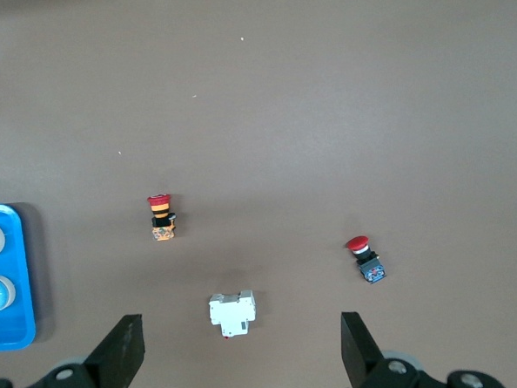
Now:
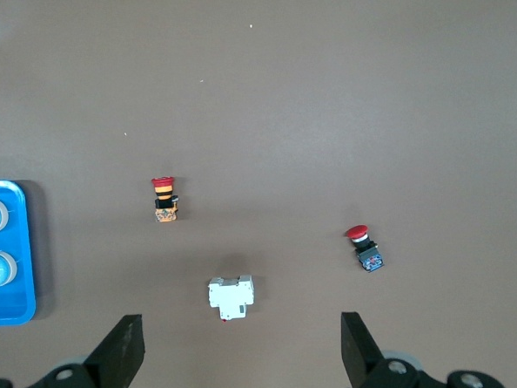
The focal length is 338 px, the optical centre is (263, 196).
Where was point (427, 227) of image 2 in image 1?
[429, 235]
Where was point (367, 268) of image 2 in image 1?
[369, 279]
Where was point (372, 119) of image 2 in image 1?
[368, 129]
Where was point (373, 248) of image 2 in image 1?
[375, 258]
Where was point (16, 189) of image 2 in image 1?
[11, 212]
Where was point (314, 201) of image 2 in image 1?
[313, 214]
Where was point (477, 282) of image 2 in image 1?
[481, 289]
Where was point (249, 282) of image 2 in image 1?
[250, 298]
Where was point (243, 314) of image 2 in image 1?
[245, 330]
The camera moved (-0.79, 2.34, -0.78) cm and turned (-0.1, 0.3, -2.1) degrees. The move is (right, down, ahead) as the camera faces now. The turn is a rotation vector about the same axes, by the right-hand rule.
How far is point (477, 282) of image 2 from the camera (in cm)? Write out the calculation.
Match in image 1: (481, 289)
Lens distortion: small
Without the rotation = (481, 289) rotated by (0.1, -0.3, 2.1) degrees = (475, 296)
Parallax in y = 296 - 282 = 14 px
Pixels from centre = 296 - 196 = 100 px
Depth = (focal length * move down - pixels from centre * move ahead) / parallax = (338 * 2.34 - 100 * (-0.78)) / 14 = (790.92 - (-78)) / 14 = 868.92 / 14 = 62.1 cm
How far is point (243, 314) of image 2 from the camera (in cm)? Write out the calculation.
Match in image 1: (245, 330)
Lens distortion: small
Without the rotation = (245, 330) rotated by (0.1, -0.3, 2.1) degrees = (238, 329)
Parallax in y = 329 - 314 = 15 px
Pixels from centre = 329 - 196 = 133 px
Depth = (focal length * move down - pixels from centre * move ahead) / parallax = (338 * 2.34 - 133 * (-0.78)) / 15 = (790.92 - (-103.74)) / 15 = 894.66 / 15 = 59.6 cm
